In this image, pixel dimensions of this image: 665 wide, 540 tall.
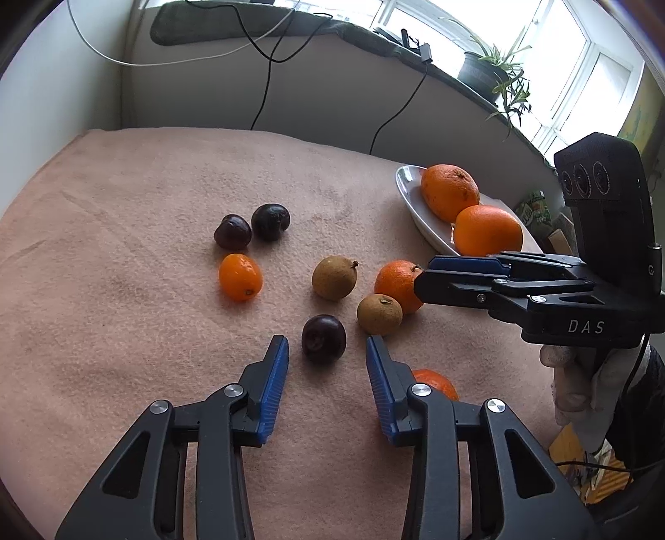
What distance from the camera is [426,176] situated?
25.6cm

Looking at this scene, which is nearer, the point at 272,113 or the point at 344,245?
the point at 344,245

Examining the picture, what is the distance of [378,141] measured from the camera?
46.6 centimetres

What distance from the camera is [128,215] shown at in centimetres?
14.3

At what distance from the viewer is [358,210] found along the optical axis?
0.764ft

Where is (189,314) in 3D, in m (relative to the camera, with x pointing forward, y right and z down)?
(0.122, -0.074, 0.020)

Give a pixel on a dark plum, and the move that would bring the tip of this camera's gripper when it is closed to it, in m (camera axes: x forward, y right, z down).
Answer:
[323, 339], offset (-0.009, -0.002, -0.004)

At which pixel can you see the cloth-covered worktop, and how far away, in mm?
[125,187], 157 mm

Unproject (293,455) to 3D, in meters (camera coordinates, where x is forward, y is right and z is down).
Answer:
(0.095, -0.016, 0.082)

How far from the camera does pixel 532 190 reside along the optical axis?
26.96 inches

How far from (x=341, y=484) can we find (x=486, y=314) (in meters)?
0.188

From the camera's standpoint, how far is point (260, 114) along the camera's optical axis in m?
0.366

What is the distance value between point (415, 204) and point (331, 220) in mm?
114

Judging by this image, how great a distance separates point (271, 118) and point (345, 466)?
1.561 ft

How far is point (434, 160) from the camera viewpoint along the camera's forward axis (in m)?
0.533

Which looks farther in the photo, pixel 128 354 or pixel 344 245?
pixel 344 245

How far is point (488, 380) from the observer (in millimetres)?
155

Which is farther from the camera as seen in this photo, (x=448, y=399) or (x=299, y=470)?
(x=299, y=470)

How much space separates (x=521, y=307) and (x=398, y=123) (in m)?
0.482
